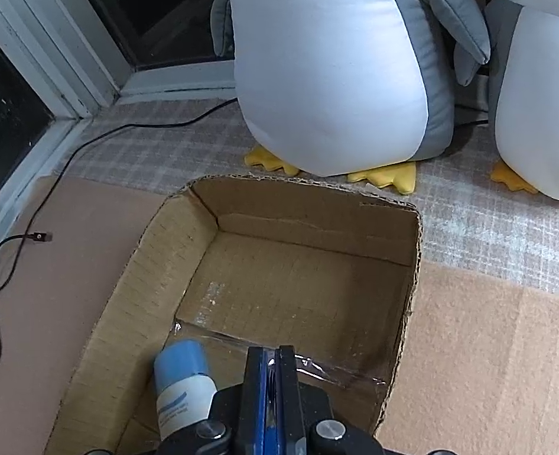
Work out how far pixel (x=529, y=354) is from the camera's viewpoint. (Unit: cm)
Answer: ~17.9 cm
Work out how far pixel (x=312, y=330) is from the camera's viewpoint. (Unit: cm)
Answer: ~22.4 cm
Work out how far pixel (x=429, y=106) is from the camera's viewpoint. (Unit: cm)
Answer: ~23.1 cm
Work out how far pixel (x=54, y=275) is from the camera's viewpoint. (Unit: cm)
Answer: ~33.6 cm
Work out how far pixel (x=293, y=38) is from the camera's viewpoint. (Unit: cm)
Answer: ~20.8 cm
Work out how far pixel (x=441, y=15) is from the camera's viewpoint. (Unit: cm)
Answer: ~19.1 cm
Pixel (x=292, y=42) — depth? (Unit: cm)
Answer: ~21.1 cm
